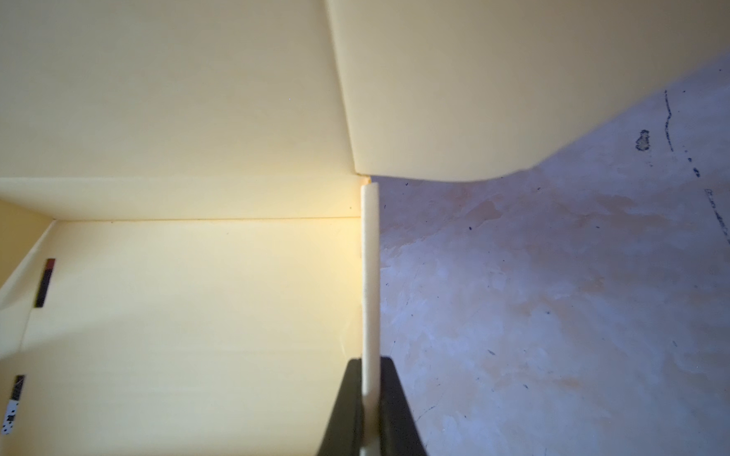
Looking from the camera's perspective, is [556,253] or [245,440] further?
[556,253]

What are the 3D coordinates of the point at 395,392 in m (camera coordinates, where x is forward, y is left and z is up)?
(0.078, -0.008, -0.043)

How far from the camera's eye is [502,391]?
0.775 feet

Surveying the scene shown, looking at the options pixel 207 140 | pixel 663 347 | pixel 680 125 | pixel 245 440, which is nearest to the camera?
pixel 207 140

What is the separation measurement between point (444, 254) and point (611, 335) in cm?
15.9

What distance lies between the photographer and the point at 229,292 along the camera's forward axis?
13.4cm

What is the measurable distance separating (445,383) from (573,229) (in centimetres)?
17.9

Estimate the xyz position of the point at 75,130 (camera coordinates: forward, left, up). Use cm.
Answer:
(6.6, 7.1, 2.2)

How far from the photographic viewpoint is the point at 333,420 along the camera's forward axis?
70 millimetres

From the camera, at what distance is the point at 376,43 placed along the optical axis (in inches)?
1.66

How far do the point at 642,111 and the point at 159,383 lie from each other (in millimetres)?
413

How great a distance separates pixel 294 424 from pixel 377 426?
0.205ft

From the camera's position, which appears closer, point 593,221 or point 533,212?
point 593,221

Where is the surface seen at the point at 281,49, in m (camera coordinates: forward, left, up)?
(0.044, 0.013, 0.027)

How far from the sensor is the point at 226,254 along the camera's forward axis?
0.453 feet

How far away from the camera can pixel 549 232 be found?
0.266 meters

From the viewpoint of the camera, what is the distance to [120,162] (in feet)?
0.271

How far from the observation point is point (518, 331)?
0.813ft

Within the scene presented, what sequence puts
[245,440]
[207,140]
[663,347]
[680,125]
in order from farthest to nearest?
[680,125] > [663,347] > [245,440] > [207,140]

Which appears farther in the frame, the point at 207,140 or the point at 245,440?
the point at 245,440

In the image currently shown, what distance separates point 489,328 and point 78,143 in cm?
29.3

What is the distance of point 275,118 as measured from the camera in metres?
0.061
